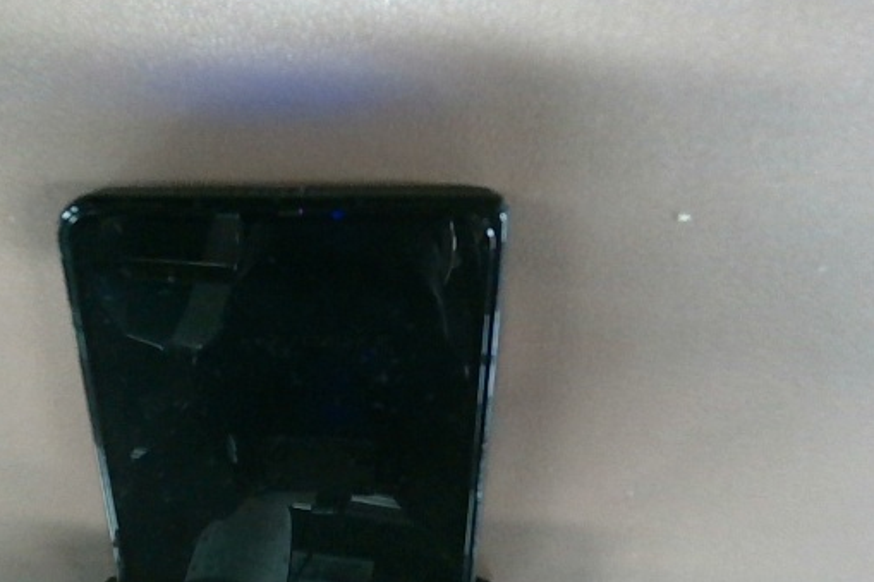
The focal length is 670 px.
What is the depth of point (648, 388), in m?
0.125
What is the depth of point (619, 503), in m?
0.136
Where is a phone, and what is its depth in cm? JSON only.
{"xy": [287, 344], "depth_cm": 10.9}
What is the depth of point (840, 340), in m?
0.119
